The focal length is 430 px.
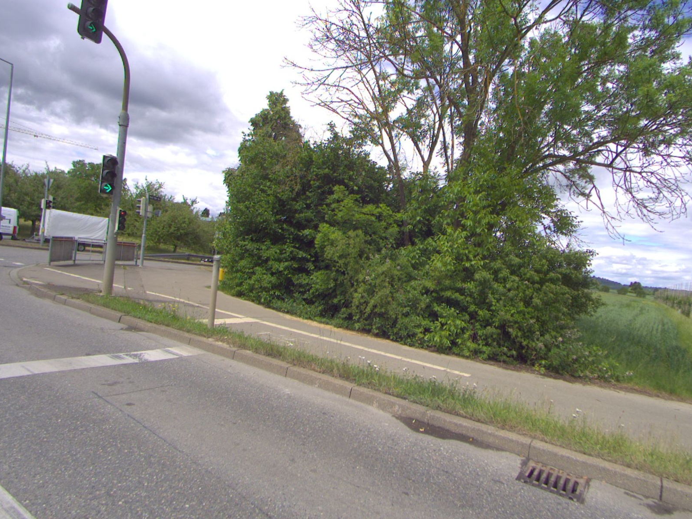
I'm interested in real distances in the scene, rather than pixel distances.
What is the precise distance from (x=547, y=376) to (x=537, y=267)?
8.04ft

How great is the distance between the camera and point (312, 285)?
508 inches

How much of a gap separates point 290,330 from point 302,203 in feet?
18.8

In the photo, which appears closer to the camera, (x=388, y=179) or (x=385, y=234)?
(x=385, y=234)

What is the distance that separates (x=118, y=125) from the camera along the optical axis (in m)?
9.94

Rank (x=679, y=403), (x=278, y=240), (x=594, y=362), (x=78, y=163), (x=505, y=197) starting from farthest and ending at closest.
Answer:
(x=78, y=163), (x=278, y=240), (x=505, y=197), (x=594, y=362), (x=679, y=403)

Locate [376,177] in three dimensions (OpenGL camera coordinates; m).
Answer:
(1.00, 2.51, -13.62)

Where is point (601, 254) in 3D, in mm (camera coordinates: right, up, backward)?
(6147, 104, -9913)

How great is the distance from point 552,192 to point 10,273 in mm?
16017

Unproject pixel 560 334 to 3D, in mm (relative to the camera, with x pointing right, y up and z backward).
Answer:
(4999, -1692, -9606)

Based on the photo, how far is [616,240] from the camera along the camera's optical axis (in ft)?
30.5

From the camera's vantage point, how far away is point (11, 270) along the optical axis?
47.2 feet

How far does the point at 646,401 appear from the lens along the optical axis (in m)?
7.84

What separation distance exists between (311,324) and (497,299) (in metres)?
4.76

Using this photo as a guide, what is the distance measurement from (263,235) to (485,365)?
838cm

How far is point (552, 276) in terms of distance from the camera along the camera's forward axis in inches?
379

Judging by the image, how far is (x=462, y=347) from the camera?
32.4ft

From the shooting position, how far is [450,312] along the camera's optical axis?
9.96 meters

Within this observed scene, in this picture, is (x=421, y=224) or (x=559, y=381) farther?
(x=421, y=224)

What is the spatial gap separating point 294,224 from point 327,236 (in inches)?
124

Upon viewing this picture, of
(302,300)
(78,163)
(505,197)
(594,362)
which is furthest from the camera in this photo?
(78,163)

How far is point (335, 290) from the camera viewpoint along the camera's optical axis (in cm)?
1270

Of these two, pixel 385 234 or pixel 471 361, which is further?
pixel 385 234
